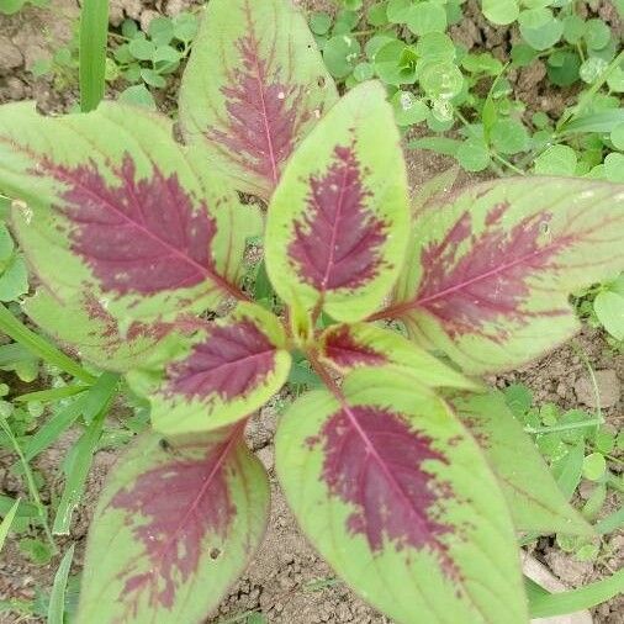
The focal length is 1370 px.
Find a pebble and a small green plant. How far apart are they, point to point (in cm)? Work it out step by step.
Pebble: at (603, 389), depth ≈ 48.3 cm
Small green plant: at (151, 54), depth ≈ 47.2 cm
Difference across the image ≈ 19.6 cm
Depth difference = 48.3 - 47.2 = 1.1 cm
Total distance = √(difference across the image² + depth difference²) = √(19.6² + 1.1²) = 19.6 cm
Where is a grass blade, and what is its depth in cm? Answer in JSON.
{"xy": [84, 453], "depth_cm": 40.5}
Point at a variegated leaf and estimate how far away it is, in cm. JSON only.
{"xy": [340, 211], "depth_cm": 32.6}
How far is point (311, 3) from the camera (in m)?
0.488
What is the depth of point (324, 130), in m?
0.317
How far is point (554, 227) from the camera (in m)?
0.338
